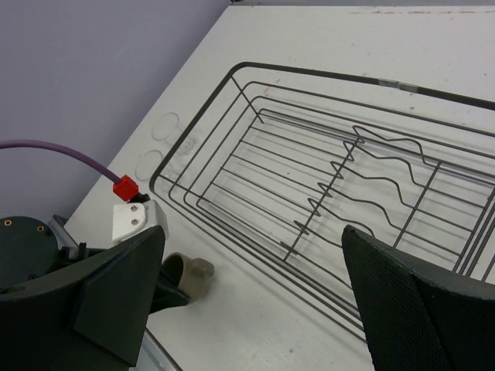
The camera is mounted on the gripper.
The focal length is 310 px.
What is the separation between the fingertips and the rack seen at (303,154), in centimeters?
Answer:
35.0
